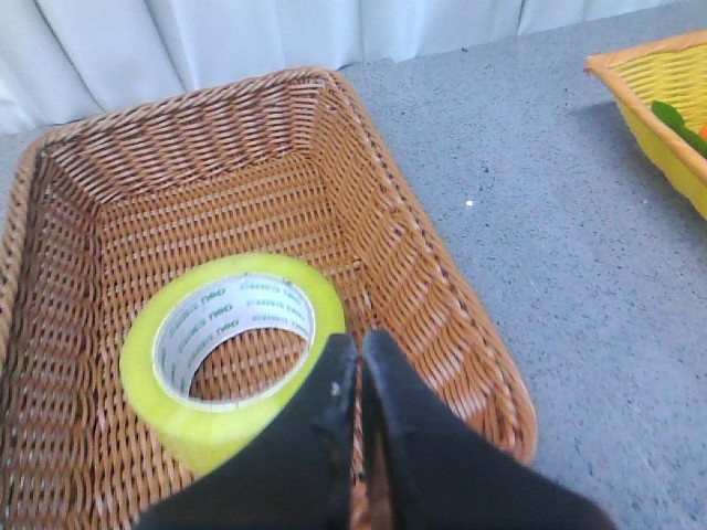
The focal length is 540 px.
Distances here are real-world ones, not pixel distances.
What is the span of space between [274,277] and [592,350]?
0.617ft

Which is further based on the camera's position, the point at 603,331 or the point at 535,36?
the point at 535,36

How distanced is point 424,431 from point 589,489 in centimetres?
24.2

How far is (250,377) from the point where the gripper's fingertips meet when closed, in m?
0.209

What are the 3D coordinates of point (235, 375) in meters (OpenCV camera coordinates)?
(-0.069, 0.077, 0.317)

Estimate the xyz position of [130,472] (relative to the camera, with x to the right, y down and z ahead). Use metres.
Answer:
(-0.115, 0.118, 0.282)

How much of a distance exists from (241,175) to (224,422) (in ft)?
0.782

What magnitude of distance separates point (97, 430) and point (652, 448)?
0.290 metres

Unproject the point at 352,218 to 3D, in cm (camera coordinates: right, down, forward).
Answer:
(-0.1, -1.7, 36.9)

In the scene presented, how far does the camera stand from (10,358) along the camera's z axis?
0.913 ft

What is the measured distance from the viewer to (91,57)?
1.577 ft

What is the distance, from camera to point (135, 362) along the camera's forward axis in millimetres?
263

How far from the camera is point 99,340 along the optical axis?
0.339 m

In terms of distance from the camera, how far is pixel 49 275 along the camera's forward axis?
338mm

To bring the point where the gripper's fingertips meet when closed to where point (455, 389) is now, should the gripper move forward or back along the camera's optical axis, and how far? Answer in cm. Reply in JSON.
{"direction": "forward", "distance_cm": 15.1}

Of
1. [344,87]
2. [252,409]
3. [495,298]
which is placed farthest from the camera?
[344,87]

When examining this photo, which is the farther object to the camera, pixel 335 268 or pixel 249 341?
pixel 335 268

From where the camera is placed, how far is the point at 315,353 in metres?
0.255

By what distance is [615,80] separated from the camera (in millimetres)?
382

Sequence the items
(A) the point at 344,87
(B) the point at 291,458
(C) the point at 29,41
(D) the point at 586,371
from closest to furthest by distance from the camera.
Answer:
(B) the point at 291,458, (D) the point at 586,371, (A) the point at 344,87, (C) the point at 29,41

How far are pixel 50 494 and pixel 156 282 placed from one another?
5.64 inches

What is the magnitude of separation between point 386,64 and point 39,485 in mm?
458

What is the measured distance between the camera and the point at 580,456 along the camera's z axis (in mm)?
278

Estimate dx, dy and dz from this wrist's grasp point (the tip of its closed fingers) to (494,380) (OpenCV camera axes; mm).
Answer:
(62, 27, 123)

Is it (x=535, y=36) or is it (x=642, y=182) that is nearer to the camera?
(x=642, y=182)

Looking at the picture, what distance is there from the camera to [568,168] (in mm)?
426

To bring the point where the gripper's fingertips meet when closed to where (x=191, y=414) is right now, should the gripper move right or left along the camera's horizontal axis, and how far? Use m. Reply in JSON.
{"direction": "left", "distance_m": 0.071}
